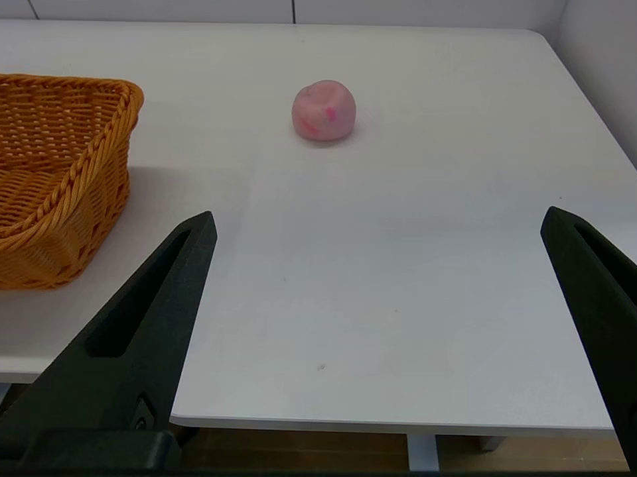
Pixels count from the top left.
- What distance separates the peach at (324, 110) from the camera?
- approx. 39.0 centimetres
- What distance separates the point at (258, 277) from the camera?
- approx. 29.5 centimetres
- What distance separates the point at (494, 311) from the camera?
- approx. 26.9 centimetres
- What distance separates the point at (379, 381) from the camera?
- approx. 23.9 centimetres
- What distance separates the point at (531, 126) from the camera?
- approx. 41.9 centimetres
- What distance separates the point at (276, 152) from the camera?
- approx. 40.0 centimetres
